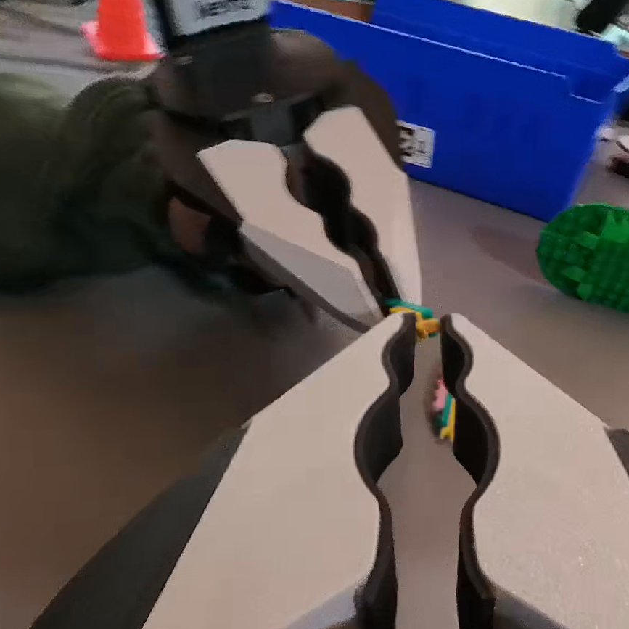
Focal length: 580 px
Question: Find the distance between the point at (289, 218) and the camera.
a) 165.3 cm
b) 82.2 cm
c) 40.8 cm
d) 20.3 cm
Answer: d

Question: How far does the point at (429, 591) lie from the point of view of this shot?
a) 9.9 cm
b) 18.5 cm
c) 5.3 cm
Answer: b

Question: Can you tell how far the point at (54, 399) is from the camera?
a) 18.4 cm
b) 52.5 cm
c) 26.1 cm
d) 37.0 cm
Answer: c

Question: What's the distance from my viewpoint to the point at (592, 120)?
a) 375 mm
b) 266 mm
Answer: a

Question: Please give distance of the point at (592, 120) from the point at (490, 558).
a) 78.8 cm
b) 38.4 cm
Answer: b

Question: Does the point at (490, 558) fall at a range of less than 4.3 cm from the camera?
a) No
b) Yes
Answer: a

